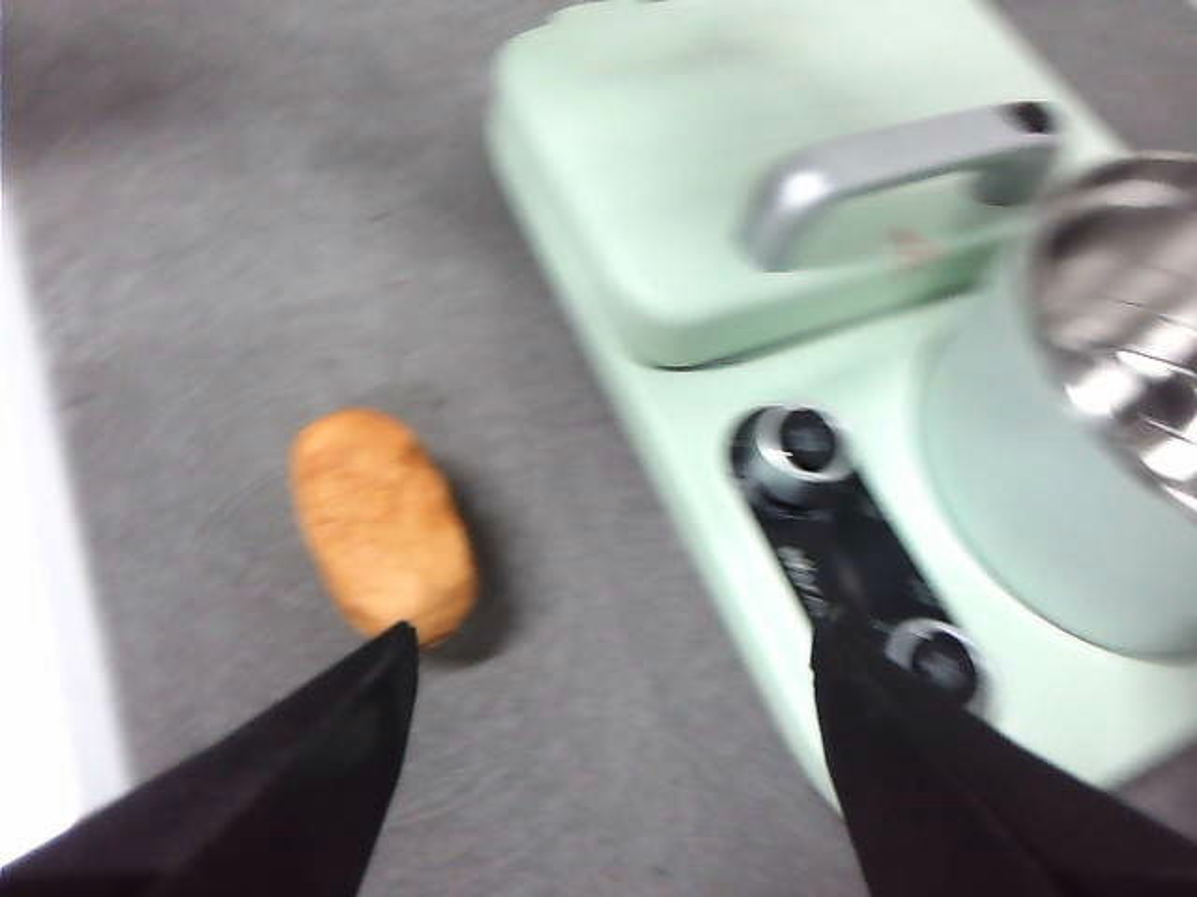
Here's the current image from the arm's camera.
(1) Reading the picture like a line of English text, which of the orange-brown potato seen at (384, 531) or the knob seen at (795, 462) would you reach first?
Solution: the orange-brown potato
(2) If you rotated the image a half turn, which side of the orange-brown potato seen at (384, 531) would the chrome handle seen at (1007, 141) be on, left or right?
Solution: left
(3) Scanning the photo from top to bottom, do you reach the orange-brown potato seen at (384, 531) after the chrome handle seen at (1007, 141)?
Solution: yes
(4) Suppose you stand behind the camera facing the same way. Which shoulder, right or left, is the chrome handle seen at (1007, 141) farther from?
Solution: left
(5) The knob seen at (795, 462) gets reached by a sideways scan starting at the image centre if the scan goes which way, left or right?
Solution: right
